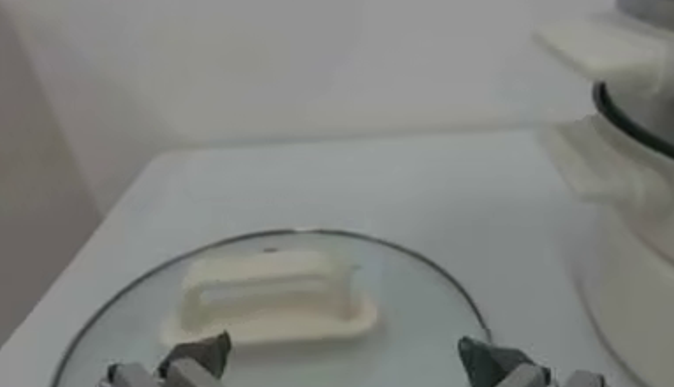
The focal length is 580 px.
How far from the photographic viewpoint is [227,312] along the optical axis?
0.34 meters

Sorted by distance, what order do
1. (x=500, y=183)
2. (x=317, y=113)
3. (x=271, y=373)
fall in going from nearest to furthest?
(x=271, y=373)
(x=500, y=183)
(x=317, y=113)

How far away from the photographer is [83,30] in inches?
25.79

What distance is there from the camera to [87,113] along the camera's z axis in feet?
2.30

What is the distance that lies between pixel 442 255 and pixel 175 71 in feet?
1.29

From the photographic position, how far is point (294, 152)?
2.153 ft

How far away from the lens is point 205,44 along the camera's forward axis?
25.67 inches

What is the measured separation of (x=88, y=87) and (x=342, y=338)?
1.582 ft

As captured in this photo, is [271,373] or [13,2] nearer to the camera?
[271,373]

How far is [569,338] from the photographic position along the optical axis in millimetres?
366

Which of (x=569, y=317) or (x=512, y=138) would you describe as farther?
(x=512, y=138)

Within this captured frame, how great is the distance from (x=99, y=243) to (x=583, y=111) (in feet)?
1.73

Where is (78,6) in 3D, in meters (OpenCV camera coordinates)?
(-0.290, -0.209, 0.642)

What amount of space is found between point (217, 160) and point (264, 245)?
0.21 metres

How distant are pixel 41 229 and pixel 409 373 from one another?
0.62 metres

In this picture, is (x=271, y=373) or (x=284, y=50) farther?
(x=284, y=50)

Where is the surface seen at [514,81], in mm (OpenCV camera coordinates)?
(196, -123, 645)

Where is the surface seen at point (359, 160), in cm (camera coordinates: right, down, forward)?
(2.4, -3.4, 62.2)

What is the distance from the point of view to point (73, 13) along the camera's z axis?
64.7cm

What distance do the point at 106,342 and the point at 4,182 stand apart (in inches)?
18.34

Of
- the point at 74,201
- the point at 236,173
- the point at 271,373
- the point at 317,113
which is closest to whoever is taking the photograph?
the point at 271,373

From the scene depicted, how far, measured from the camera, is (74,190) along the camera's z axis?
0.75 metres

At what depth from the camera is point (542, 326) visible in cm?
37.8
